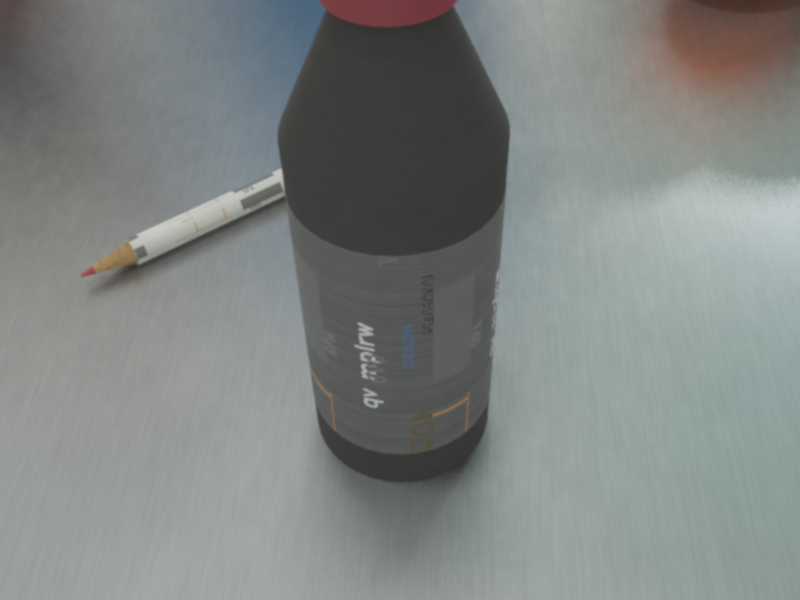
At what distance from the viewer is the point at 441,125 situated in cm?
19.9

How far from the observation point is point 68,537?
272mm

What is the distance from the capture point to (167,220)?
0.366m

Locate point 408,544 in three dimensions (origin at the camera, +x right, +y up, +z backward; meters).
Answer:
(0.002, -0.070, -0.269)

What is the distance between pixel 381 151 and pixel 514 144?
0.205m

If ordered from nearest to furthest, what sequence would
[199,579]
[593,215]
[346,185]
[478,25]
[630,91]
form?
[346,185], [199,579], [593,215], [630,91], [478,25]

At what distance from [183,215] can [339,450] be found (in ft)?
0.394

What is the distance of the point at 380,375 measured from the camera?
24.6cm

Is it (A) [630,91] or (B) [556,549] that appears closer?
(B) [556,549]

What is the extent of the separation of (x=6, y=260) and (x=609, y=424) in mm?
226

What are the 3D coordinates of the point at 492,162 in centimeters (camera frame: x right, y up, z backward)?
(2.1, 3.1, -21.0)

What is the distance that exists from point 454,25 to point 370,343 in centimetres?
8.2

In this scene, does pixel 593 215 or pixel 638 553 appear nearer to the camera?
pixel 638 553

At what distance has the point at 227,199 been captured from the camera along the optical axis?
1.175 ft

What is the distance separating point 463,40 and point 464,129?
0.73 inches

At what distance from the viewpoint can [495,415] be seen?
29.9 cm

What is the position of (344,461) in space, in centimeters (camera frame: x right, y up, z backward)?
(-1.7, -4.9, -28.6)

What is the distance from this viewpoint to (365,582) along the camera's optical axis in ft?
0.856

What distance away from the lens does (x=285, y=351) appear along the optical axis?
319 millimetres

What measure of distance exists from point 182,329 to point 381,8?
0.572 feet

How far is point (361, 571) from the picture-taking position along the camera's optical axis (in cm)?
26.3

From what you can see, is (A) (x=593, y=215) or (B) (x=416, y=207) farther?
(A) (x=593, y=215)

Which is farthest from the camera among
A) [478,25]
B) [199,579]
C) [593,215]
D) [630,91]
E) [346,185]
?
[478,25]
